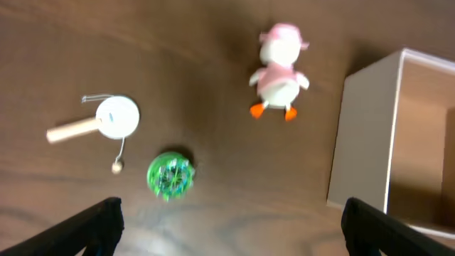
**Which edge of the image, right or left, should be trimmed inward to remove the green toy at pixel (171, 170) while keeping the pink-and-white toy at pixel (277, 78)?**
Left

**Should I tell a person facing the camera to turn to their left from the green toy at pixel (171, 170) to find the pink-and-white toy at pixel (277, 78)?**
Yes

